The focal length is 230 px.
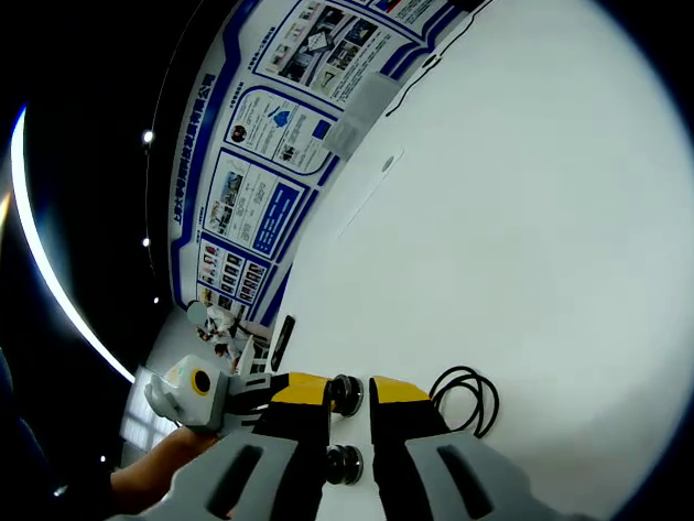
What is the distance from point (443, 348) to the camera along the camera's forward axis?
144mm

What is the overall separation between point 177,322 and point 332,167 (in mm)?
3907

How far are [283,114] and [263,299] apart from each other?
8.236 ft

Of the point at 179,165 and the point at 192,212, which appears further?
the point at 192,212

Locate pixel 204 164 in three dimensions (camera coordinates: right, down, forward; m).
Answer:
(-1.514, -1.034, 2.004)

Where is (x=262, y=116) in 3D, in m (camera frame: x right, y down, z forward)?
(-0.767, -1.322, 1.741)

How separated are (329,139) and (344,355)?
0.98 metres

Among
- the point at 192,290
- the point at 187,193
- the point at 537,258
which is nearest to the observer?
the point at 537,258

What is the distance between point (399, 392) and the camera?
0.291 feet

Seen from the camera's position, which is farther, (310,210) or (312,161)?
(310,210)

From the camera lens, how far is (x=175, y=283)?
3.19 m

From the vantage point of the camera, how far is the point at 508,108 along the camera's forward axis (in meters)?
0.16

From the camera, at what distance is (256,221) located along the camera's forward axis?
247.6 cm

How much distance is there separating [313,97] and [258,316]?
3213mm

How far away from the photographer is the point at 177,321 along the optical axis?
11.407 feet

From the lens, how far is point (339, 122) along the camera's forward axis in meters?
0.92

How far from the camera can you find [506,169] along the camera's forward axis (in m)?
0.15

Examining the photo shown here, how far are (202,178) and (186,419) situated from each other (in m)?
2.66

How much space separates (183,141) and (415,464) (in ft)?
9.29

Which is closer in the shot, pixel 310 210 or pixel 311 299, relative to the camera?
pixel 311 299

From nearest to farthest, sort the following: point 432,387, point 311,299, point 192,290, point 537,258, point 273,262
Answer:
point 537,258, point 432,387, point 311,299, point 273,262, point 192,290

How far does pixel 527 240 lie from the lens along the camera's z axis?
11.5 centimetres

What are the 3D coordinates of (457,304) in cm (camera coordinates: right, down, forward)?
(7.9, 3.1, 15.1)
